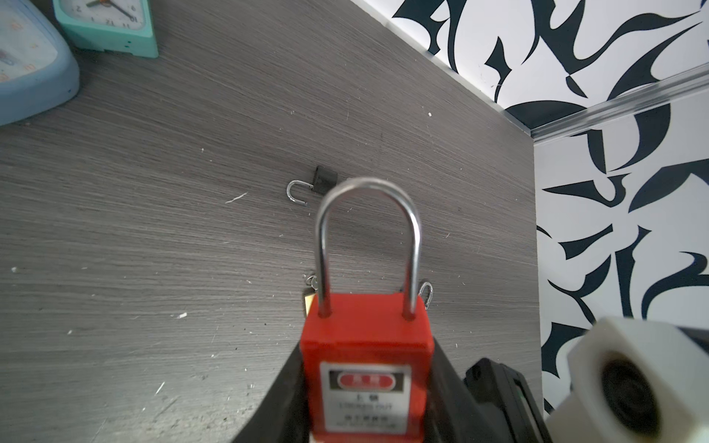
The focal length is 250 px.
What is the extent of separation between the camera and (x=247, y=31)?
300 millimetres

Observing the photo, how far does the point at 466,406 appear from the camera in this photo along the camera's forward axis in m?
0.06

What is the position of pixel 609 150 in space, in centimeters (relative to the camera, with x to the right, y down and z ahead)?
(58.6, -13.6, 59.1)

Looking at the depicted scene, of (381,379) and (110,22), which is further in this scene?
(110,22)

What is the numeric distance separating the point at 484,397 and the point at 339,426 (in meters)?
0.09

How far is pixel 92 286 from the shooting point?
0.678 feet

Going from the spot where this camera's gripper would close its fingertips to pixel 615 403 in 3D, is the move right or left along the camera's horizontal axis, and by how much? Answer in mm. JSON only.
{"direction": "right", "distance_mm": 79}

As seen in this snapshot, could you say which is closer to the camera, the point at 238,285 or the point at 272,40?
the point at 238,285

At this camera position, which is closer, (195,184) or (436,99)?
(195,184)

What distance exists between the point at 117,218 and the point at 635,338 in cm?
33.4

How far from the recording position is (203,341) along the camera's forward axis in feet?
0.79

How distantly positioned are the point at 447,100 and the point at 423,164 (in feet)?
0.51

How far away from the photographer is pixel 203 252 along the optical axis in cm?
25.0

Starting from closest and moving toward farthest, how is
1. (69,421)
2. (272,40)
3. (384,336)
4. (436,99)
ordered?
(384,336)
(69,421)
(272,40)
(436,99)

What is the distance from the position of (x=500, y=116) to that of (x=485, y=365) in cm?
61.4

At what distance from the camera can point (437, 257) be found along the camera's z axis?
0.43 m

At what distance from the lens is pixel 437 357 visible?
8.0 centimetres

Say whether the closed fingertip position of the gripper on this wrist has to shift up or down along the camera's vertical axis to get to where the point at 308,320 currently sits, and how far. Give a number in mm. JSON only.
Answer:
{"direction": "up", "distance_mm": 19}

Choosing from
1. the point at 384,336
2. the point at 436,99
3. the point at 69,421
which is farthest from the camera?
the point at 436,99

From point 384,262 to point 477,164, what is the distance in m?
0.31

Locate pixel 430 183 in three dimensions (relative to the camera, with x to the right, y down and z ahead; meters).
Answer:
(0.118, -0.047, 0.441)

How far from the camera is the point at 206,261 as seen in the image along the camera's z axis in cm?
25.0

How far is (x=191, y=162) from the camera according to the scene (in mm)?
253

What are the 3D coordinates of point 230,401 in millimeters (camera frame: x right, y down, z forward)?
(-134, 178, 247)

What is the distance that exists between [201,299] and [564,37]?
0.70 meters

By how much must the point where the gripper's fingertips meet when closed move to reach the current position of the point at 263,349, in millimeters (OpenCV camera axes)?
(-108, 88, 174)

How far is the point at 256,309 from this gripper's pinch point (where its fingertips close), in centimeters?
21.6
